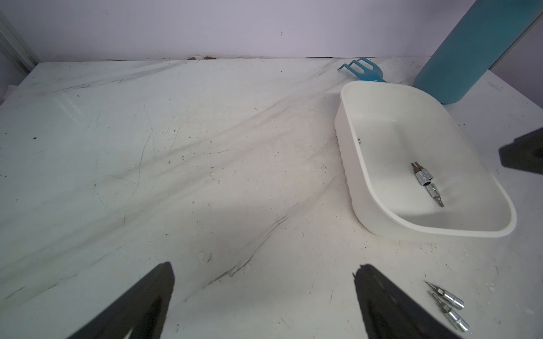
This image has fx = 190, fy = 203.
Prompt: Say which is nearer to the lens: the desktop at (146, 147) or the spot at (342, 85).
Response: the desktop at (146, 147)

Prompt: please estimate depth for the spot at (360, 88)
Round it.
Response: 33 centimetres

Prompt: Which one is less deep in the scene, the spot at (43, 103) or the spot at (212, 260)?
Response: the spot at (212, 260)

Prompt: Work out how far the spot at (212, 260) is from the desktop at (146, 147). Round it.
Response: 20 centimetres

